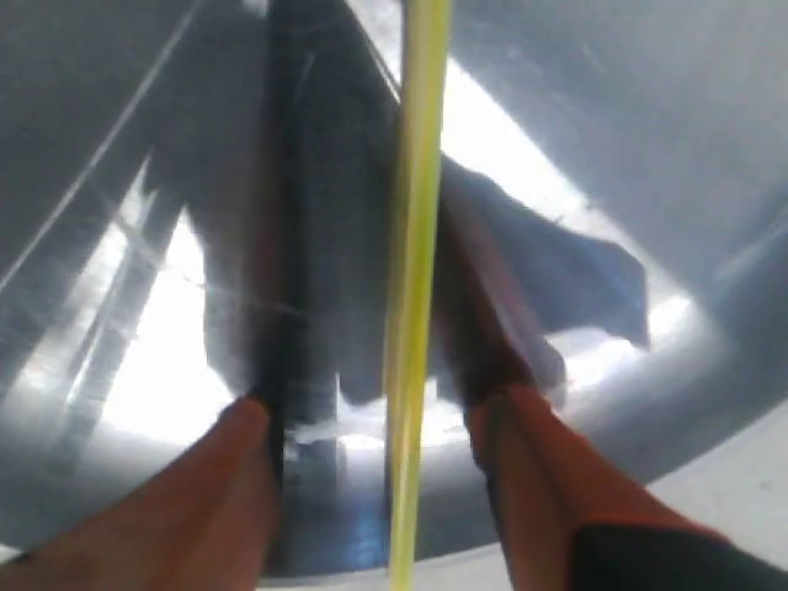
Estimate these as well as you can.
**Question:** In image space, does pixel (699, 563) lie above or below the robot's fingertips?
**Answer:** below

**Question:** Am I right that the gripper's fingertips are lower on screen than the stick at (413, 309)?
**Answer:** yes

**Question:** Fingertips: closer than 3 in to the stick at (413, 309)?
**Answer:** yes

